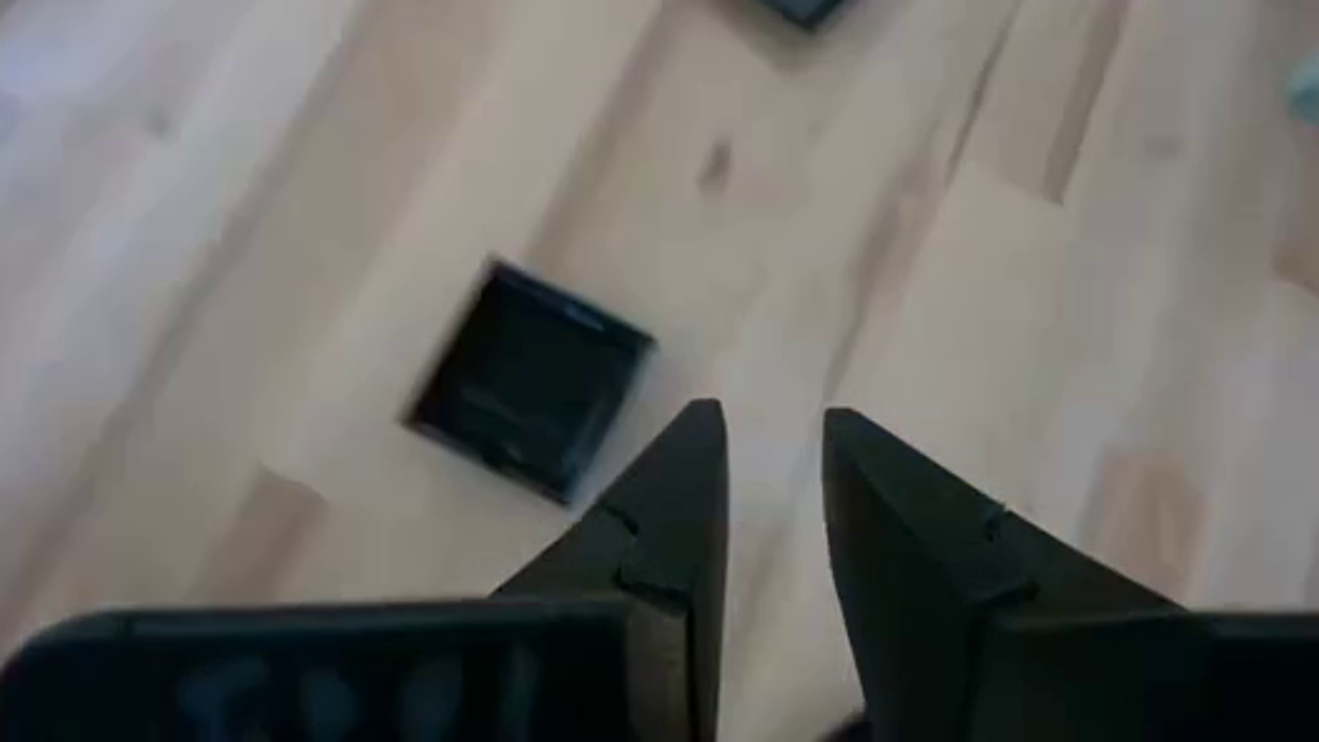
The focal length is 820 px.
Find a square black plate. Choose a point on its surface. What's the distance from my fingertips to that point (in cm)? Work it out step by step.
Where the fingertips would meet: at (784, 440), depth ≈ 11.0 cm
Square black plate: at (520, 399), depth ≈ 26.3 cm
Forward = object depth − fingertip depth = 26.3 − 11.0 = 15.3 cm
Right of the fingertips ≈ -7.1 cm
Down from the fingertips ≈ 1.4 cm
Total distance = √(forward² + right² + down²) = √(15.3² + (-7.1)² + 1.4²) = 16.9 cm
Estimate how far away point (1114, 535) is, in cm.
28.9
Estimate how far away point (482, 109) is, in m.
0.30
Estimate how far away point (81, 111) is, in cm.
28.2
